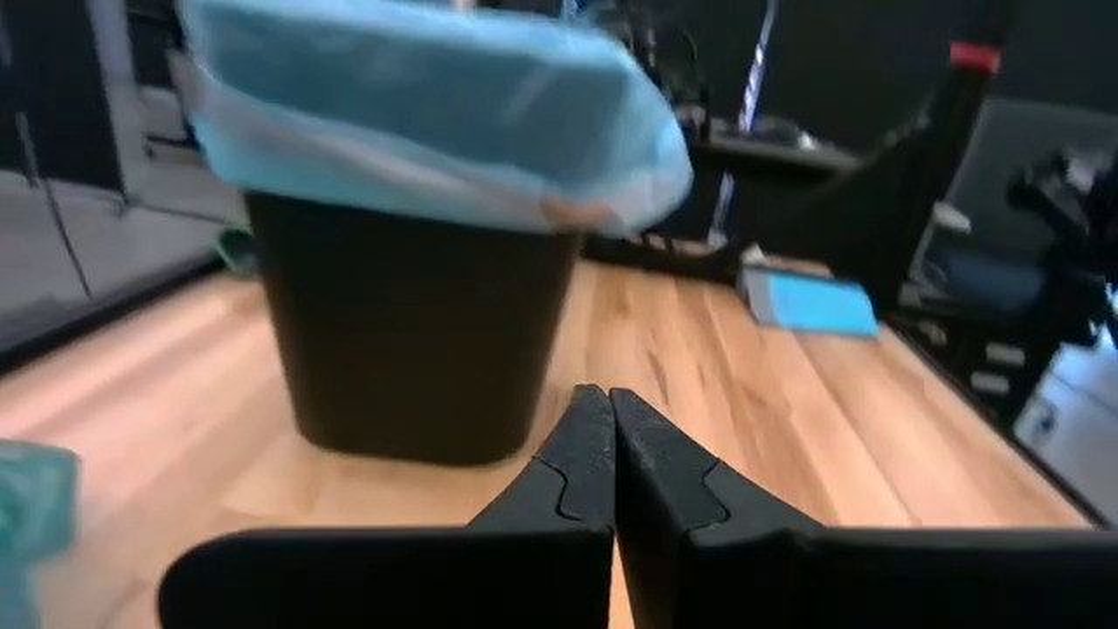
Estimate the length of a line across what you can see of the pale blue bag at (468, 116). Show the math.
Physical size: about 22.2 cm
Edge pixels: (202, 90), (682, 137)
Size in pixels = sqrt((682 - 202)^2 + (137 - 90)^2) = 482 px
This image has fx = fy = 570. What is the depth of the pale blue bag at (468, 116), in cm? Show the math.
Distance from the camera = focal length * physical size / size in pixels = 570 * 22.2 / 482 = 26.3 cm
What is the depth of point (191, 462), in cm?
30.8
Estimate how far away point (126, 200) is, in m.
2.84
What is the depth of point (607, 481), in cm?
7.0
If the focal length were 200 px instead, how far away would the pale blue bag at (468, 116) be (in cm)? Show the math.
Distance from the camera = focal length * physical size / size in pixels = 200 * 22.2 / 482 = 9.2 cm
